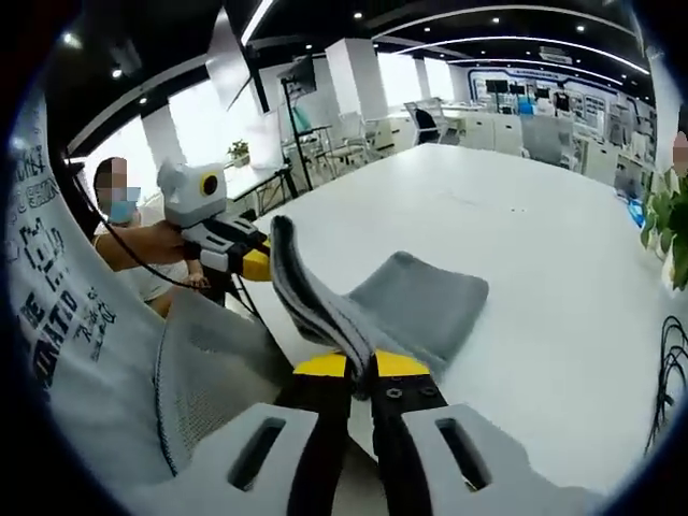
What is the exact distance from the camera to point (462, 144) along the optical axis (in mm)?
2567

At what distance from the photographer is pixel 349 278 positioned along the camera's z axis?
42.5 centimetres

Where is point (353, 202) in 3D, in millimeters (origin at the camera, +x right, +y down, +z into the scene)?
(-7, -154, 699)

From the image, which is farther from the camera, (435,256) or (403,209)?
(403,209)

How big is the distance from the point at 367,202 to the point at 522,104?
3.427 meters

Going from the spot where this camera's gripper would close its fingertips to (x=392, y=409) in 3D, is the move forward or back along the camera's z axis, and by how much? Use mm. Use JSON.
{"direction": "back", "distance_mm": 66}

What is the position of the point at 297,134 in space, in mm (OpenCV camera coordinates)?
(-525, -1059, 1818)

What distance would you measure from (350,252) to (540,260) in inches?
15.79

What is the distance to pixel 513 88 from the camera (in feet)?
11.187

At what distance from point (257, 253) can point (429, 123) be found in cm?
280.0

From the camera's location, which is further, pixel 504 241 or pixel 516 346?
pixel 504 241

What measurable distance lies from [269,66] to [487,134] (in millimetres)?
4486

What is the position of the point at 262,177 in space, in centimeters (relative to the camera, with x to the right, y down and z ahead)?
(-36.0, -28.8, 80.2)

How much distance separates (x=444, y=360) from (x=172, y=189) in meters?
0.385

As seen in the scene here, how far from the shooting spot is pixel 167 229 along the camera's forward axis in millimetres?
204

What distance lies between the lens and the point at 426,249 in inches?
17.47

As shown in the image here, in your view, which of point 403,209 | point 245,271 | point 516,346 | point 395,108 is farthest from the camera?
point 395,108

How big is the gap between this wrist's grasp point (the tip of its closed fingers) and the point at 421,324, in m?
0.189

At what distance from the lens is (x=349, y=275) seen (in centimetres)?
43.4

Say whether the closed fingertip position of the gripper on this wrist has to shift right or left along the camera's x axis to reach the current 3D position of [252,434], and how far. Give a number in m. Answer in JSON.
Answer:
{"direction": "left", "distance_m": 0.041}

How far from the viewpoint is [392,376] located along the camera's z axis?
0.082 m

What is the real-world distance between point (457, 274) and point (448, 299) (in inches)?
2.10

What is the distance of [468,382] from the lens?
0.223m

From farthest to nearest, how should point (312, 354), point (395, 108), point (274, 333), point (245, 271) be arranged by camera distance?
point (395, 108) > point (274, 333) > point (312, 354) > point (245, 271)

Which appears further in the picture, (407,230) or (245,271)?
(407,230)

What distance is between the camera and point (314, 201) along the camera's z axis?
78.5cm

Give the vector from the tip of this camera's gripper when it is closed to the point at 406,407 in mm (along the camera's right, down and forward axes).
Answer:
(6, -4, -67)
